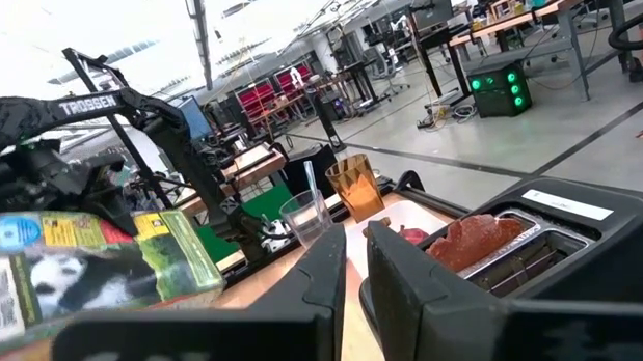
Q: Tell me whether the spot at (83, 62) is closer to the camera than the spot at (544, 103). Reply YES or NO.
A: YES
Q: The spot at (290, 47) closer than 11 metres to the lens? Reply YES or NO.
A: YES
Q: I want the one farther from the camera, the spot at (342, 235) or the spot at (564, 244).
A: spot at (564, 244)
